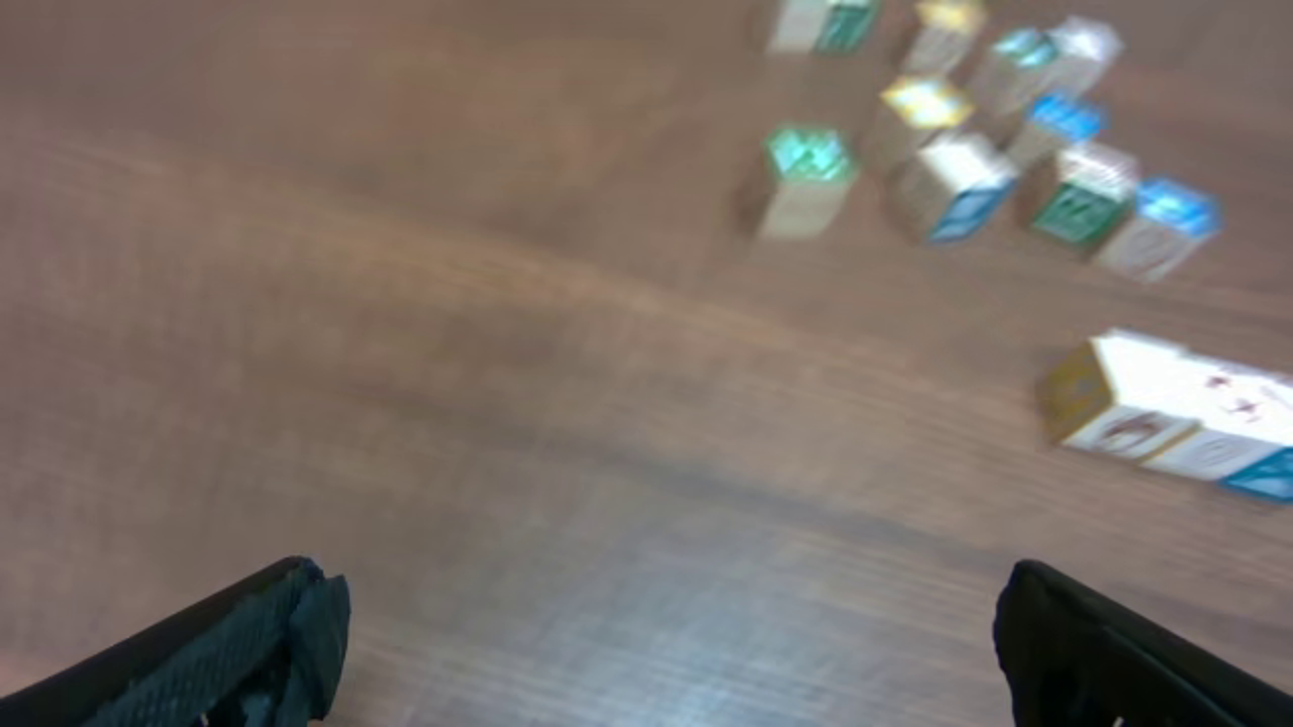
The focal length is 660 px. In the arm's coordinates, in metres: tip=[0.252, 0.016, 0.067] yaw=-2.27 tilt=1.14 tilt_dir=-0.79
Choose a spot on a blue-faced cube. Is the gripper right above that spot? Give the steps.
Blue-faced cube: pixel (954, 184)
Going straight down, the gripper lands at: (581, 705)
Gap right in the image ≈ 0.135 m
Gap up in the image ≈ 0.195 m
Image right, in the arm's axes = (cos(yaw), sin(yaw)) = (cos(-2.27), sin(-2.27)) = (-0.644, -0.765)
Image up, in the arm's axes = (-sin(yaw), cos(yaw)) = (0.765, -0.644)
Move = gap right × image right + gap up × image up = 0.135 × (-0.644, -0.765) + 0.195 × (0.765, -0.644) = (0.062, -0.229) m
Target = tip + move = (0.252, 0.016) + (0.062, -0.229) = (0.314, -0.213) m
Length of the move = √(0.062² + (-0.229)²) = 0.237 m
Lined up (within 0.02 m)? 0.237 ≥ 0.02, so no
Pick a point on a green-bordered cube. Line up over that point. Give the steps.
Green-bordered cube: pixel (1083, 184)
Going straight down, the gripper lands at: (581, 705)
Gap right in the image ≈ 0.205 m
Gap up in the image ≈ 0.214 m
Image right, in the arm's axes = (cos(yaw), sin(yaw)) = (cos(-2.27), sin(-2.27)) = (-0.644, -0.765)
Image up, in the arm's axes = (-sin(yaw), cos(yaw)) = (0.765, -0.644)
Move = gap right × image right + gap up × image up = 0.205 × (-0.644, -0.765) + 0.214 × (0.765, -0.644) = (0.032, -0.295) m
Target = tip + move = (0.252, 0.016) + (0.032, -0.295) = (0.284, -0.279) m
Length of the move = √(0.032² + (-0.295)²) = 0.297 m
Lined up before the move (within 0.02 m)? 0.297 ≥ 0.02, so no
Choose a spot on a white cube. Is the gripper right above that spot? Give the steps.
White cube: pixel (926, 108)
Going straight down, the gripper lands at: (581, 705)
Gap right in the image ≈ 0.136 m
Gap up in the image ≈ 0.249 m
Image right, in the arm's axes = (cos(yaw), sin(yaw)) = (cos(-2.27), sin(-2.27)) = (-0.644, -0.765)
Image up, in the arm's axes = (-sin(yaw), cos(yaw)) = (0.765, -0.644)
Move = gap right × image right + gap up × image up = 0.136 × (-0.644, -0.765) + 0.249 × (0.765, -0.644) = (0.103, -0.264) m
Target = tip + move = (0.252, 0.016) + (0.103, -0.264) = (0.355, -0.248) m
Length of the move = √(0.103² + (-0.264)²) = 0.283 m
Lined up (within 0.02 m)? 0.283 ≥ 0.02, so no
